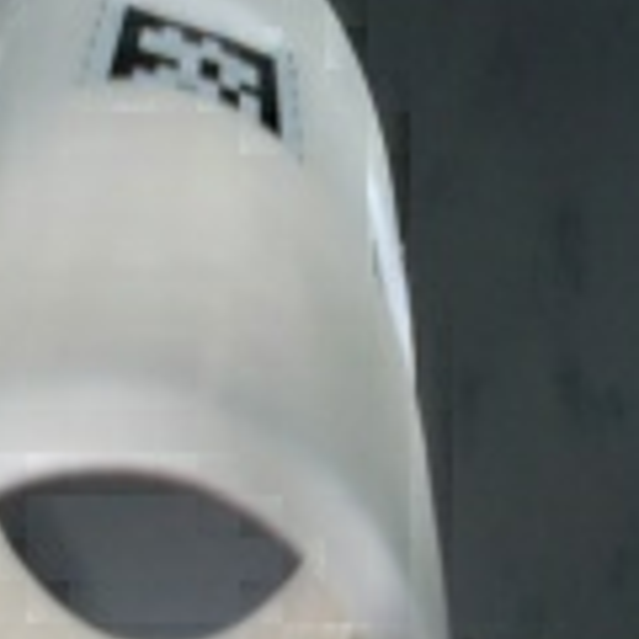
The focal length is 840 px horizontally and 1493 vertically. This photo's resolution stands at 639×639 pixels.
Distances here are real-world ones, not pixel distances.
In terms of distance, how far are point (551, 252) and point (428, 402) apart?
0.139ft

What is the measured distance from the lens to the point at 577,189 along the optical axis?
0.763ft

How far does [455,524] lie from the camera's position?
24.8 centimetres

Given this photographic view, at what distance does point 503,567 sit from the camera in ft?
0.823

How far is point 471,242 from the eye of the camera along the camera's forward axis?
0.768ft

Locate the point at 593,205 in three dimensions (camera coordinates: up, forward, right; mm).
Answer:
(18, 233, 78)

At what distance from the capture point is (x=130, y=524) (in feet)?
0.807

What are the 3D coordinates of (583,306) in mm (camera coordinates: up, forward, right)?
(2, 238, 76)

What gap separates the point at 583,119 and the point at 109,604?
15.6 centimetres

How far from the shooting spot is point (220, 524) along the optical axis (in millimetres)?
247

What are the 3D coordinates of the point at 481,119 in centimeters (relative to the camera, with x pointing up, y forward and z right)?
(3.1, 22.9, 4.5)

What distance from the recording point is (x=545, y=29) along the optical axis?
0.738ft

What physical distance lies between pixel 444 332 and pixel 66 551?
0.113 m

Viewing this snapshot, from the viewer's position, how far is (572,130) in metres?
0.230

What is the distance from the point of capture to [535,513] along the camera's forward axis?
248mm

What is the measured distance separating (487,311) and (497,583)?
4.8cm
